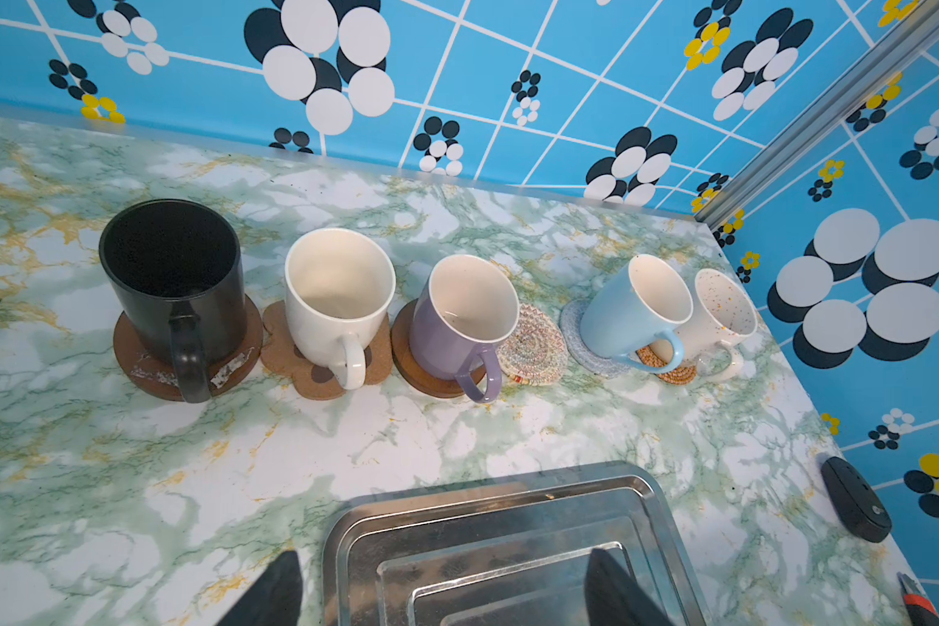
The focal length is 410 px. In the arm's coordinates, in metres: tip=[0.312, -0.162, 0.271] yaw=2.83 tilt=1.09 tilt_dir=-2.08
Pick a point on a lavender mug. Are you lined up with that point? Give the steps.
Lavender mug: pixel (467, 305)
Spot straight below the gripper: (312, 610)
Gap right in the image ≈ 0.109 m
Gap up in the image ≈ 0.247 m
Image right, in the arm's axes = (cos(yaw), sin(yaw)) = (cos(2.83), sin(2.83)) = (-0.952, 0.307)
Image up, in the arm's axes = (-sin(yaw), cos(yaw)) = (-0.307, -0.952)
Move = gap right * image right + gap up * image up = 0.109 * (-0.952, 0.307) + 0.247 * (-0.307, -0.952) = (-0.180, -0.202) m
New position = tip + move = (0.312, -0.162) + (-0.180, -0.202) = (0.132, -0.364) m
Distance to move = sqrt((-0.180)^2 + (-0.202)^2) = 0.271 m
Lined up (within 0.02 m)? 0.271 >= 0.02, so no
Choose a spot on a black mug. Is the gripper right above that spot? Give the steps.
Black mug: pixel (171, 254)
Spot straight below the gripper: (312, 610)
Gap right in the image ≈ -0.151 m
Gap up in the image ≈ 0.220 m
Image right, in the arm's axes = (cos(yaw), sin(yaw)) = (cos(2.83), sin(2.83)) = (-0.952, 0.307)
Image up, in the arm's axes = (-sin(yaw), cos(yaw)) = (-0.307, -0.952)
Move = gap right * image right + gap up * image up = -0.151 * (-0.952, 0.307) + 0.220 * (-0.307, -0.952) = (0.076, -0.256) m
New position = tip + move = (0.312, -0.162) + (0.076, -0.256) = (0.388, -0.418) m
Distance to move = sqrt(0.076^2 + (-0.256)^2) = 0.267 m
Lined up (within 0.02 m)? 0.267 >= 0.02, so no
